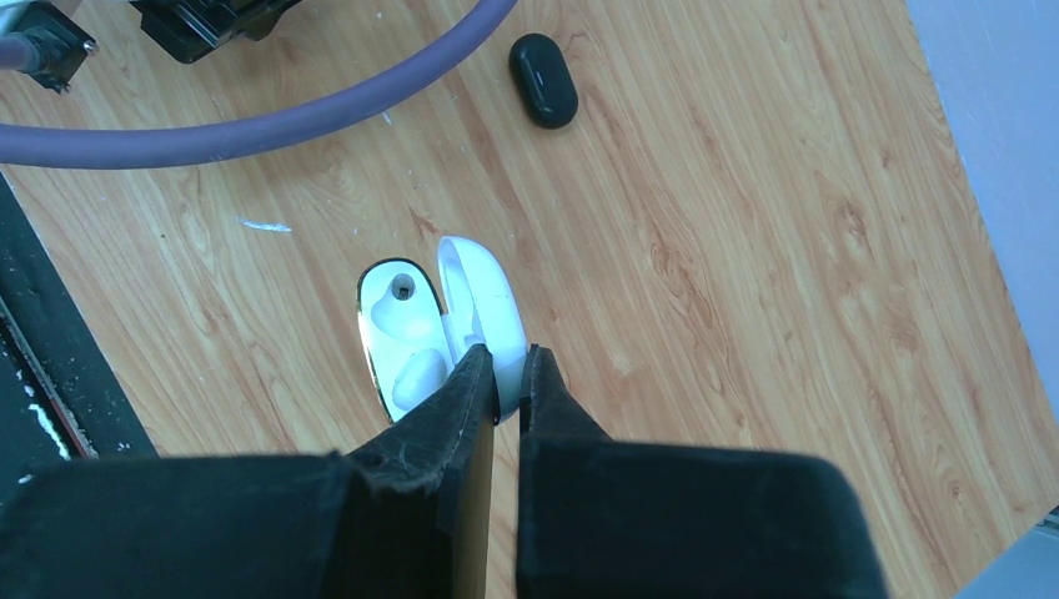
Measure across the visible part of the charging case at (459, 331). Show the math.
Actual size ≈ 4.2 cm
Opposite edges: (368, 357), (518, 316)
Size in pixels = √((518 − 368)² + (357 − 316)²) = 156 px
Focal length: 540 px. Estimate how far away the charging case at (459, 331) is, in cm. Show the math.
Distance from the camera = focal length × actual size ÷ size in pixels = 540 × 4.2 ÷ 156 = 14.5 cm
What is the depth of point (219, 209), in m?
0.329
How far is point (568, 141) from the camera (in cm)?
39.7
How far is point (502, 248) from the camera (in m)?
0.380
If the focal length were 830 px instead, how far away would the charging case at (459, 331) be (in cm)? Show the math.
Distance from the camera = focal length × actual size ÷ size in pixels = 830 × 4.2 ÷ 156 = 22.3 cm
